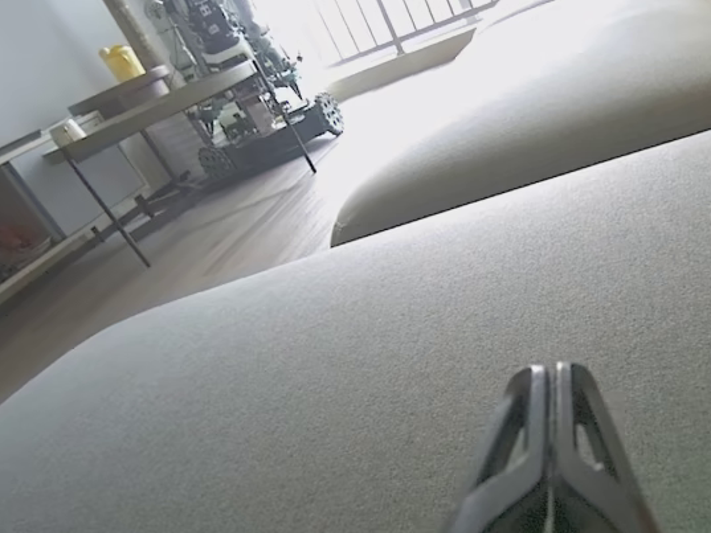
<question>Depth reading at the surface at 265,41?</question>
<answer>roughly 3.25 m</answer>
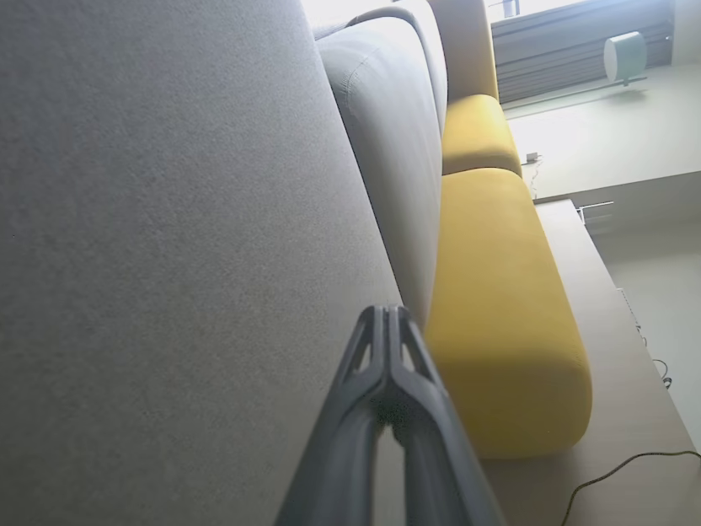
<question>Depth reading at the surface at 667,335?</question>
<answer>roughly 1.48 m</answer>
